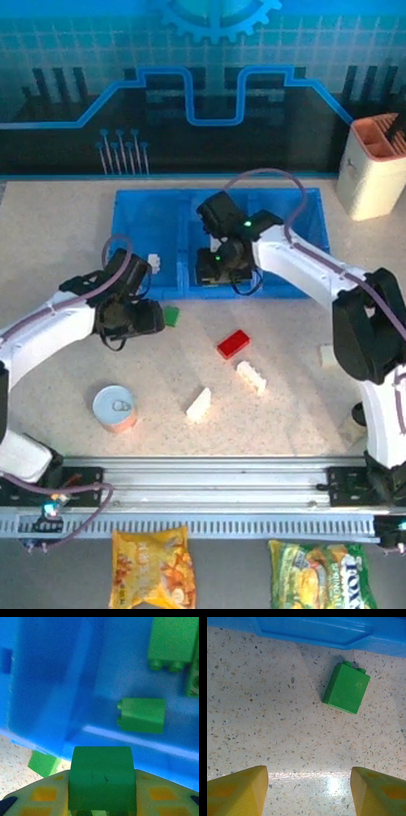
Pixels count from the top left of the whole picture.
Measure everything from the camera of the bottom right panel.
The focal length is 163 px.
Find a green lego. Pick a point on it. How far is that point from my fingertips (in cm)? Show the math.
Where the fingertips would meet: at (308, 775), depth ≈ 9.3 cm
Green lego: at (346, 687), depth ≈ 14.6 cm
Forward = object depth − fingertip depth = 14.6 − 9.3 = 5.3 cm
Right of the fingertips ≈ 3.5 cm
Down from the fingertips ≈ -5.9 cm
Total distance = √(forward² + right² + down²) = √(5.3² + 3.5² + (-5.9)²) = 8.7 cm
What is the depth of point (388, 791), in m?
0.068
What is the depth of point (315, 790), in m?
0.171
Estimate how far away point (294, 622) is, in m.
0.099
